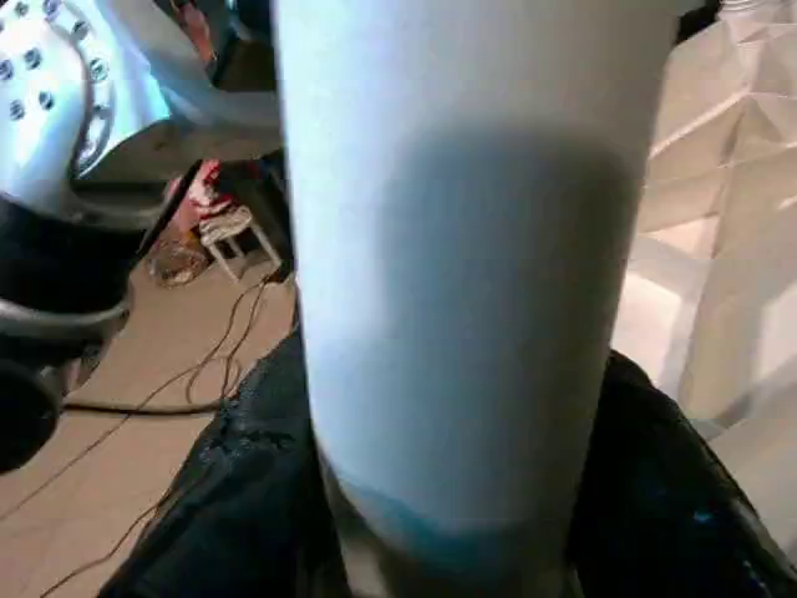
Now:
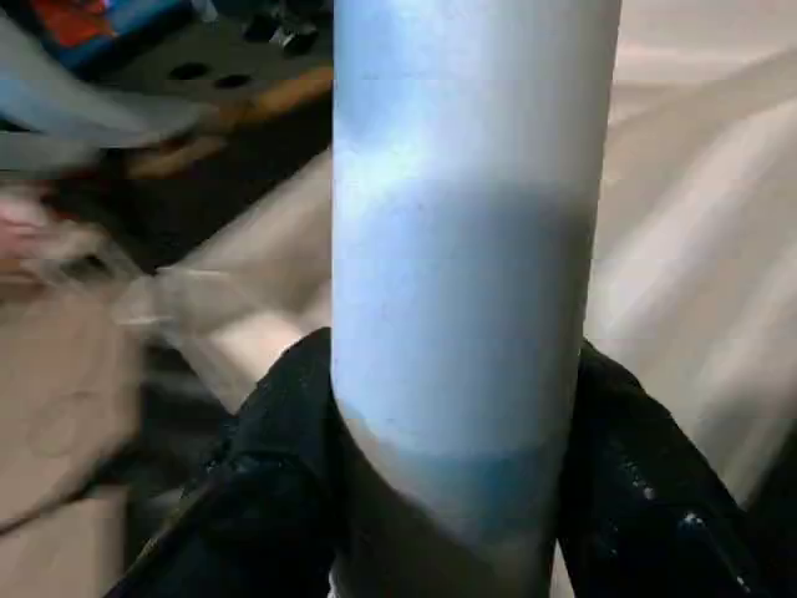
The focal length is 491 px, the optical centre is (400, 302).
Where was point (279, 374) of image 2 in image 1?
on the gripper
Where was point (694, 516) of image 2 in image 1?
on the gripper
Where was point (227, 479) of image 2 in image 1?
on the gripper
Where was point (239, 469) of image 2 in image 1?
on the gripper
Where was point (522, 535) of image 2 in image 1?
on the gripper
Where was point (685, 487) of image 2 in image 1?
on the gripper
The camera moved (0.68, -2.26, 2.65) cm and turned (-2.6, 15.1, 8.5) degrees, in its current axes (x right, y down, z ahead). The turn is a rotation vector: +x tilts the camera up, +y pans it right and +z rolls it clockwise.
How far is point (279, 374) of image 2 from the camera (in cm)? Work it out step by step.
In image 1: it moves with the camera, so can't triangulate
Estimated depth: about 8.2 cm
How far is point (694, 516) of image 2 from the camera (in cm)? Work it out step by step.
In image 1: it moves with the camera, so can't triangulate
Estimated depth: about 5.9 cm
